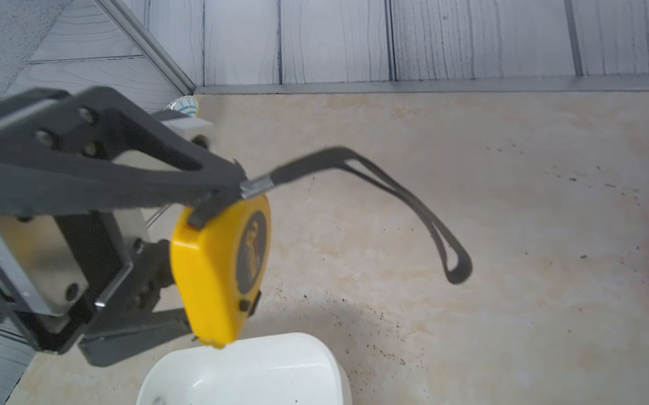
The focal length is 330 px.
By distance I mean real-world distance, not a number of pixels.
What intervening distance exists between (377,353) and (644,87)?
0.386 meters

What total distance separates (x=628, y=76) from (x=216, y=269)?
1.602 ft

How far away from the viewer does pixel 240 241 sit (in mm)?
123

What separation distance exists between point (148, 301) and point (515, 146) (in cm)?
39.8

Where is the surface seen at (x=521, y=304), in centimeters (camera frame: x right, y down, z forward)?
(18.5, 9.1, 31.4)

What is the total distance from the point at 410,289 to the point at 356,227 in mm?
102

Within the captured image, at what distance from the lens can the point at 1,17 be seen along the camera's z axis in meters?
0.529

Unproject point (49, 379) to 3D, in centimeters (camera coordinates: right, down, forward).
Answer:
(-44.8, 26.9, 51.2)

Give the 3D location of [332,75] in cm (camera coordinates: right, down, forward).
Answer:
(1.3, -20.0, 58.9)

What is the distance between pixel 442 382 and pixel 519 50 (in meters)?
0.378

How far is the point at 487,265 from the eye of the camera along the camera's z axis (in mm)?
342

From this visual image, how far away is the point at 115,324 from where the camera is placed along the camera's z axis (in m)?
0.140

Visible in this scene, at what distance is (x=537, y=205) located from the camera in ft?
1.156

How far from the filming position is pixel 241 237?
0.124m

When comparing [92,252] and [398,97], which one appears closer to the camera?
[92,252]

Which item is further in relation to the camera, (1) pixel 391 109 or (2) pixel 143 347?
(1) pixel 391 109

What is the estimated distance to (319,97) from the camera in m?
0.572

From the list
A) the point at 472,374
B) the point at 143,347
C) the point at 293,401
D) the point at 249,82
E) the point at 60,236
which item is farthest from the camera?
the point at 249,82

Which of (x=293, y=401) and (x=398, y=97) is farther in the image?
(x=398, y=97)

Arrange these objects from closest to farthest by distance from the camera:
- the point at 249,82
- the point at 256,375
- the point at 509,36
the point at 256,375, the point at 509,36, the point at 249,82

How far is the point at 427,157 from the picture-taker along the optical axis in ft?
1.420

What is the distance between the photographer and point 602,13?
369 mm

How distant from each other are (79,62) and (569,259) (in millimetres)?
793
